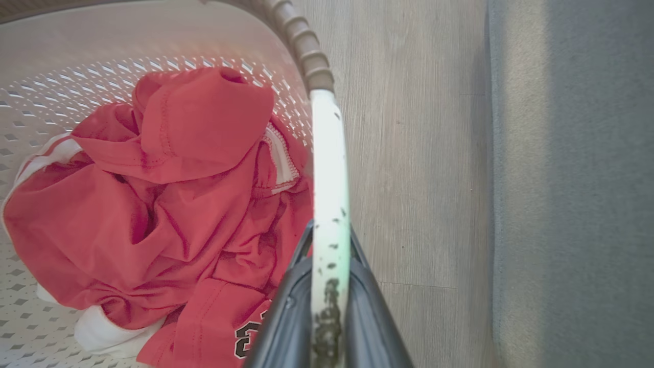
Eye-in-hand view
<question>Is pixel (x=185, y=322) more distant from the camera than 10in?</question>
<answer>no</answer>
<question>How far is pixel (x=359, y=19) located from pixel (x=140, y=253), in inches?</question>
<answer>about 19.0in</answer>
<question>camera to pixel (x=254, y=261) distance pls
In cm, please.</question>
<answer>about 18.2cm</answer>
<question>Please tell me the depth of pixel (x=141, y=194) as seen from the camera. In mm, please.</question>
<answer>about 179mm</answer>
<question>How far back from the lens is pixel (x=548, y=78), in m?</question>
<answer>about 0.186m</answer>
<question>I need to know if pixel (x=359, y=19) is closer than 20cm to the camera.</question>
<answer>no</answer>
